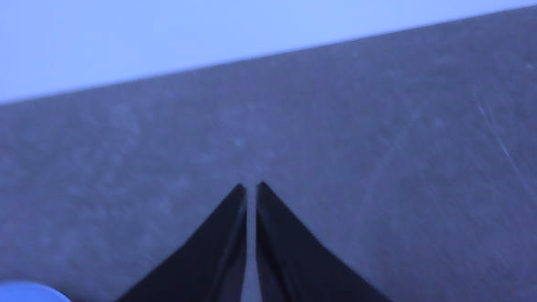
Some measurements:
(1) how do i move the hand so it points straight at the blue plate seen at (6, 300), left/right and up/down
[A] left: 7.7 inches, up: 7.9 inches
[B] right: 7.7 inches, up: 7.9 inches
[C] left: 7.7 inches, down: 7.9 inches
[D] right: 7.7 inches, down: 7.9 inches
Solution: [C] left: 7.7 inches, down: 7.9 inches
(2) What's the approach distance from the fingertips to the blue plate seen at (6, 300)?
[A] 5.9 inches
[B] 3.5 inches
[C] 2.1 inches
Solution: [A] 5.9 inches
